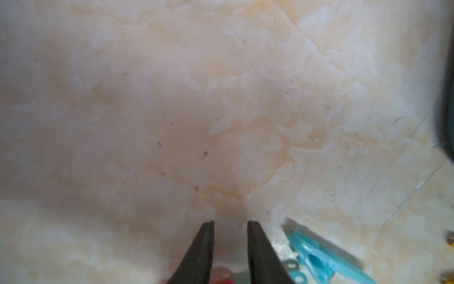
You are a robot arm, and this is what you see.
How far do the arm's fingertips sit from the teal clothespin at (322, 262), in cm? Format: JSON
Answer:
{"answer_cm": 5.9}
